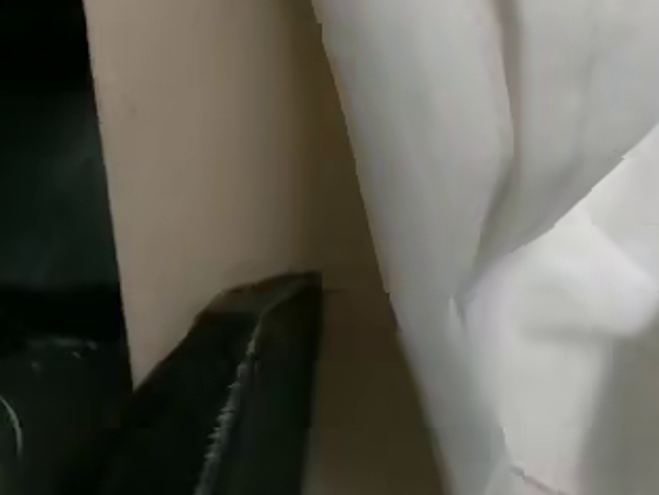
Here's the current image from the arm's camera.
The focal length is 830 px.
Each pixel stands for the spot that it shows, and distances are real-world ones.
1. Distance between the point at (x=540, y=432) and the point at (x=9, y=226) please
about 726 millimeters
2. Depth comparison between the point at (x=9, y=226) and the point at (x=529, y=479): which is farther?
the point at (x=9, y=226)
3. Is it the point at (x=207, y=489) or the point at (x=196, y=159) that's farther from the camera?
the point at (x=196, y=159)
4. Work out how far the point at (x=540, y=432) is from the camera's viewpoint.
about 99 millimeters
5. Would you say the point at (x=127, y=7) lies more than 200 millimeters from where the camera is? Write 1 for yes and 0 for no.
0
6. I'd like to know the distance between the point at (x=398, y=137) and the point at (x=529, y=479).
about 44 millimeters
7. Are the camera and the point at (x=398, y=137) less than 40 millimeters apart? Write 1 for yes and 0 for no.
0
